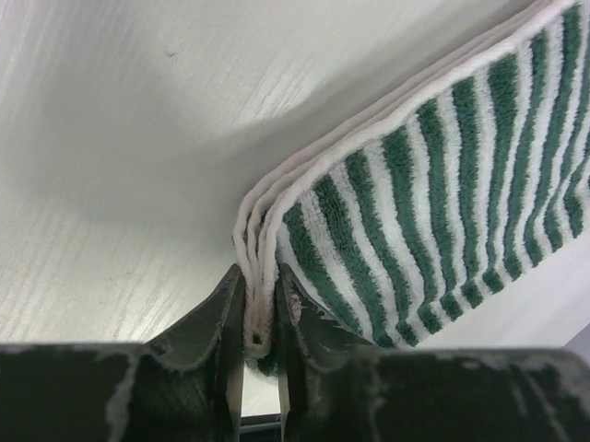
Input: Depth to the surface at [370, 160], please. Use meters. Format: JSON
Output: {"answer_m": 0.16}
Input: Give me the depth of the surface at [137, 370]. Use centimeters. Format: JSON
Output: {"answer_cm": 3}
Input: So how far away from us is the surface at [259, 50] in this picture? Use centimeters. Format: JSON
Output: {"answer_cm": 12}
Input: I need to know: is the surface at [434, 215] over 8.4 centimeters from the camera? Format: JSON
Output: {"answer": true}
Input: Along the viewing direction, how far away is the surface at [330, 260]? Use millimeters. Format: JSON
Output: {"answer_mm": 183}
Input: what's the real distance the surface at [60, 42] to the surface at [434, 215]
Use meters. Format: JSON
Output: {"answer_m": 0.17}
